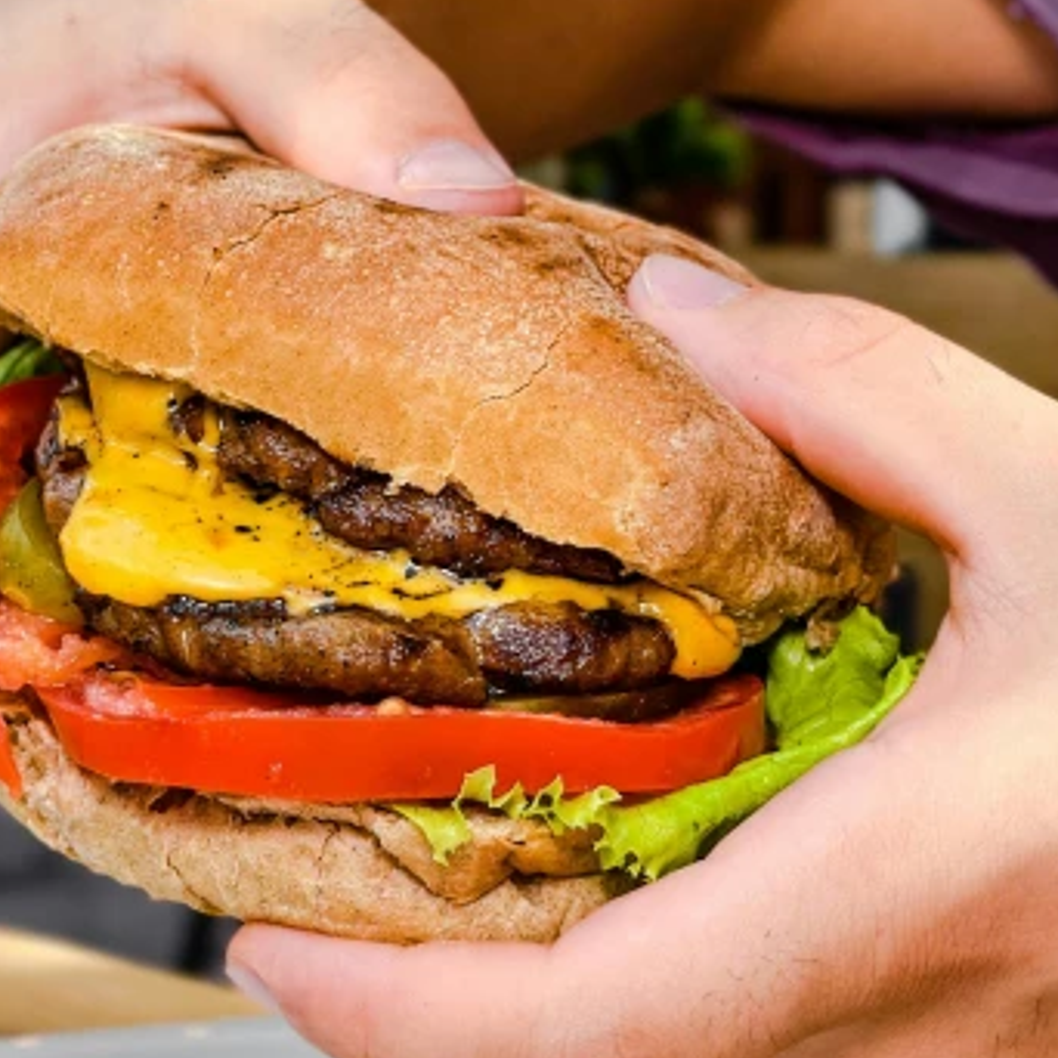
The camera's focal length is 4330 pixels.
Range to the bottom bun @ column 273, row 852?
Roughly 579 mm.
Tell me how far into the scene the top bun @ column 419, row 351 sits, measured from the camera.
Roughly 563 mm.
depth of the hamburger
Roughly 582 mm.
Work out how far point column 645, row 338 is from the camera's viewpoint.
Roughly 569 mm.
